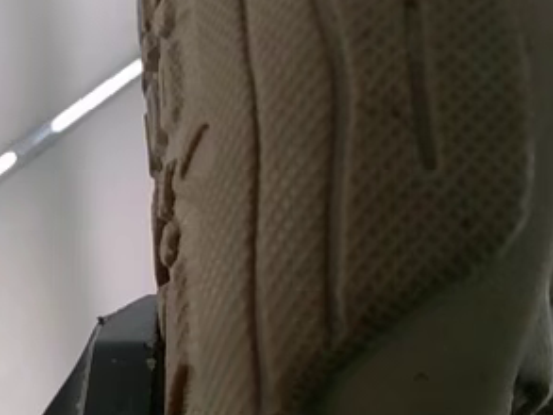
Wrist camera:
### From where this photo was taken, how far away is the surface at (291,74) (mm)?
about 63 millimetres

### distance from camera to the large tan shoe seen at (361,91) (mm)?
about 62 millimetres

### Please tell me the depth of the surface at (280,104) as seen from the camera. (Unit: mm)
about 63 millimetres

### Let me know the depth of the surface at (523,6). (Unit: mm)
about 66 millimetres

### Give me the range from the camera to the surface at (321,0). (Unit: mm)
about 65 millimetres

### Checking: how far is the surface at (372,246) from my camera right now (mm)?
about 59 millimetres

